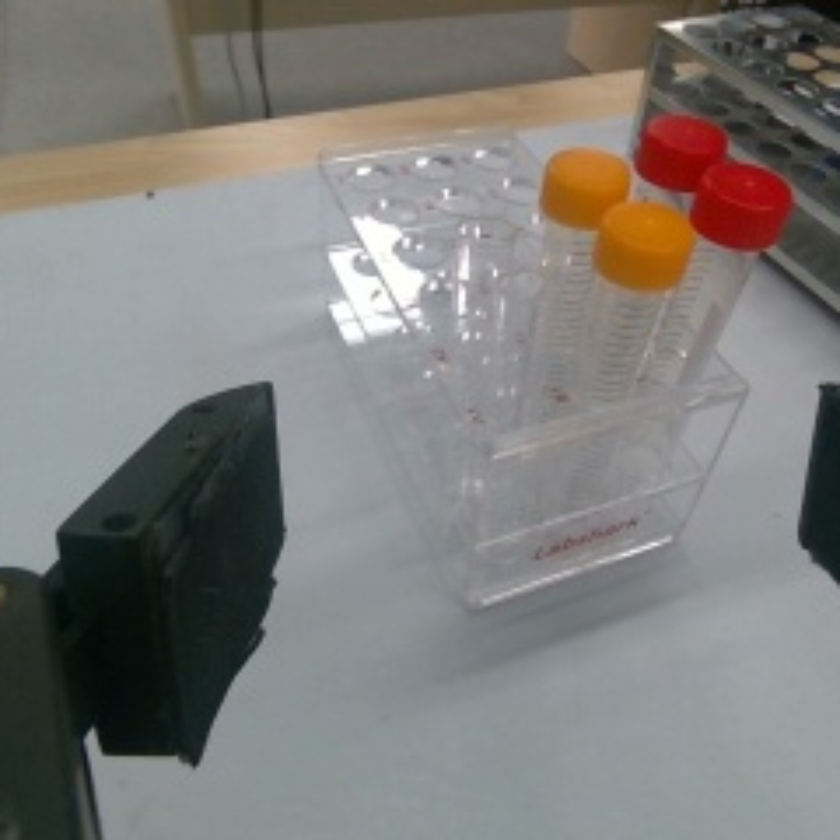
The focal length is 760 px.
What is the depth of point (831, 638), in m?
0.233
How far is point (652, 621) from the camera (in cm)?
23.4
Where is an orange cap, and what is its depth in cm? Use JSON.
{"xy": [586, 176], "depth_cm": 17.7}
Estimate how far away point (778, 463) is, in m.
0.282
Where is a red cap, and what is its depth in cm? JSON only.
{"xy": [740, 204], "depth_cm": 16.4}
